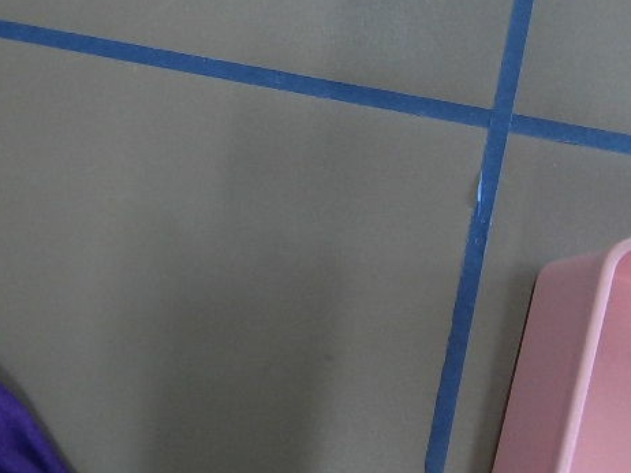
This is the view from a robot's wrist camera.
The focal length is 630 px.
Input: From where the camera sits, does the spot at pixel (605,293) lie nearer than the spot at pixel (85,285)?
Output: Yes.
Input: How far does the spot at pixel (332,468) lie from the point of view of this shot in inches? Just the number.
Output: 13.2
Input: What's the range from the camera to the spot at pixel (133,52) in inches? Just the number.
Output: 13.5
